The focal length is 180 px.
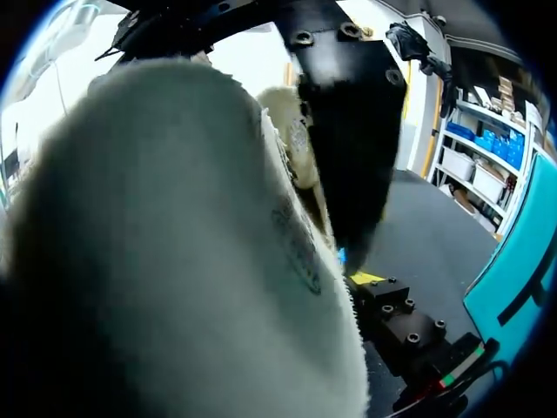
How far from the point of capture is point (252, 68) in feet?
3.786

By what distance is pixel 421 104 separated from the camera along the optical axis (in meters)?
1.361

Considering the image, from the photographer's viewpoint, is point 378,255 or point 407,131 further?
point 407,131

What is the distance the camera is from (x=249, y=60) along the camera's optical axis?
1.108 m

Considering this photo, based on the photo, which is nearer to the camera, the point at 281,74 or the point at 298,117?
the point at 298,117

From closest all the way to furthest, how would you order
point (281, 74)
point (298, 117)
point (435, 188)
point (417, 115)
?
point (298, 117), point (435, 188), point (281, 74), point (417, 115)

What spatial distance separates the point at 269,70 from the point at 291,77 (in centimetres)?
19.2

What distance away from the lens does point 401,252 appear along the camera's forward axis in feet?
0.512

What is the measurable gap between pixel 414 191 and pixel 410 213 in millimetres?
124

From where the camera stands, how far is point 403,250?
0.160 meters

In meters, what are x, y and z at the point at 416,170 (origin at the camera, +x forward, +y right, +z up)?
(1.745, 1.657, 0.434)

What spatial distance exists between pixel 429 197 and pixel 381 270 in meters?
0.285

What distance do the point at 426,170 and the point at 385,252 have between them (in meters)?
2.163

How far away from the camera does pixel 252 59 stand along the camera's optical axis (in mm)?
1111

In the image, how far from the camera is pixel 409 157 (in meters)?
0.413

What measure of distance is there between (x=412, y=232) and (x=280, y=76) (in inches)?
59.59

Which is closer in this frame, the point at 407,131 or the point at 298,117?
the point at 298,117

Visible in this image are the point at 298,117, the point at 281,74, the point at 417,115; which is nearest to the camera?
the point at 298,117

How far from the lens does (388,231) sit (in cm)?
18.8

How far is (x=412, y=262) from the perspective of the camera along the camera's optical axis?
143 millimetres

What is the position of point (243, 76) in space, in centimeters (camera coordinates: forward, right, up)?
(117.6, -28.2, 102.6)

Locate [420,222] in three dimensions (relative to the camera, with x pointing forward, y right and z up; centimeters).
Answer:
(20.7, 20.4, -2.3)

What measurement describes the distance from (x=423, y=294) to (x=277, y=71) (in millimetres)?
1602
